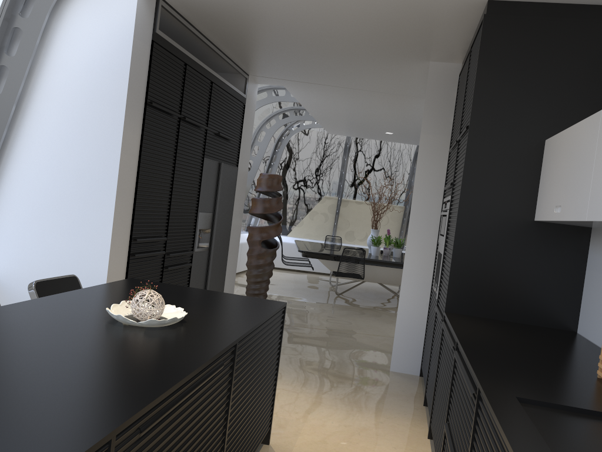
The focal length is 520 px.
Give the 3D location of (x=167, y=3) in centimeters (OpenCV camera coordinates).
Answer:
(-106, -176, 412)

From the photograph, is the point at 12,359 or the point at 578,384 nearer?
the point at 12,359

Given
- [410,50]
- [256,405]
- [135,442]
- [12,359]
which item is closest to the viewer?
[135,442]

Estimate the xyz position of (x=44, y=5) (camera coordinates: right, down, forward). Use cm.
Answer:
(-186, -160, 378)

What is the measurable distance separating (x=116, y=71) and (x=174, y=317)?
2334mm

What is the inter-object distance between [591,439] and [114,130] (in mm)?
3406

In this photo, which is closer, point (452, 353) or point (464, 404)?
point (464, 404)

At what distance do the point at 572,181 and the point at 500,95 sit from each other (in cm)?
93

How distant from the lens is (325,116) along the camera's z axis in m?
8.24

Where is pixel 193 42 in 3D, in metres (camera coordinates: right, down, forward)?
(-1.05, -1.80, 5.13)

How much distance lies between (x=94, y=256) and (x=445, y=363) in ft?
8.35

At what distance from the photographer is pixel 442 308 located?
12.2 ft

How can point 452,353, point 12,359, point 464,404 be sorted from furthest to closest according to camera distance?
point 452,353, point 464,404, point 12,359

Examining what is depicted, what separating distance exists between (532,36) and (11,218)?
153 inches

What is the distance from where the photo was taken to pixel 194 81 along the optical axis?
479cm

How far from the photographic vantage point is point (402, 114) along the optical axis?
24.2 ft

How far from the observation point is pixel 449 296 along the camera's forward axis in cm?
343

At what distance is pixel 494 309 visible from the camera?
3378mm

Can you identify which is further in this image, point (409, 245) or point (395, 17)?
point (409, 245)

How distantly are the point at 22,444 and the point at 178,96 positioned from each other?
3.78 meters

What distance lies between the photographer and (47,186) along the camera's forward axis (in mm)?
3893

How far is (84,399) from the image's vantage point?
4.46 ft

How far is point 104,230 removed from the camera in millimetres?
3799
